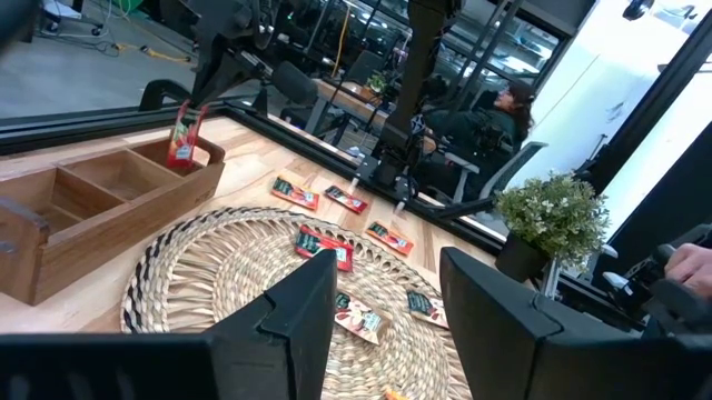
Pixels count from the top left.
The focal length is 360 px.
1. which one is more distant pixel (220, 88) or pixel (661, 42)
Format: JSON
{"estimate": "pixel (661, 42)"}
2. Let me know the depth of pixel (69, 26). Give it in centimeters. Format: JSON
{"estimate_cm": 327.3}
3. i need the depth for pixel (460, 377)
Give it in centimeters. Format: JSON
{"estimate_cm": 37.1}
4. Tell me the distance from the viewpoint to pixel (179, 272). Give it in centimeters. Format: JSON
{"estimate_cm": 31.7}
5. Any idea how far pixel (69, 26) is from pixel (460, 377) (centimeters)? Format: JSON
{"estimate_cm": 439.0}
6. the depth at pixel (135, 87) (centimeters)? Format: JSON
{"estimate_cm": 299.1}
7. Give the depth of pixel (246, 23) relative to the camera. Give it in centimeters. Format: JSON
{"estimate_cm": 32.5}
